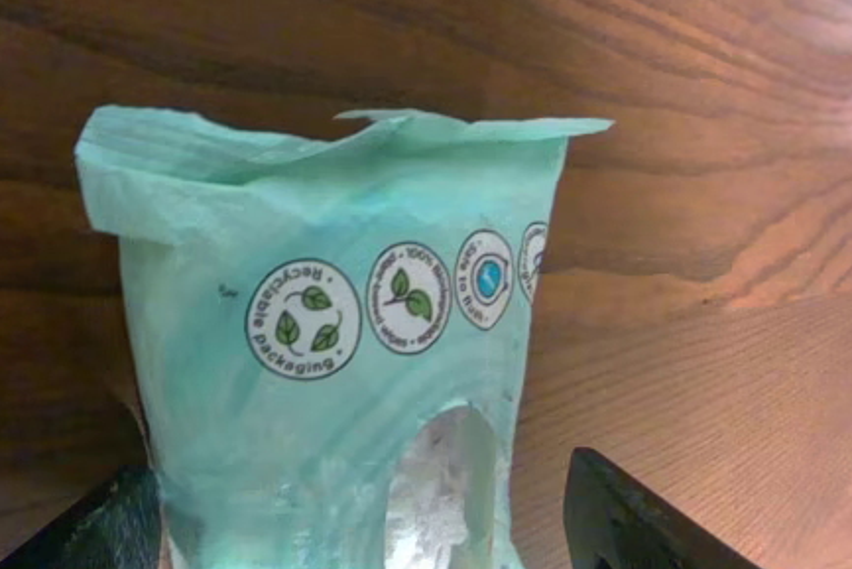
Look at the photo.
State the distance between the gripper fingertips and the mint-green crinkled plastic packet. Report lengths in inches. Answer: about 1.6in
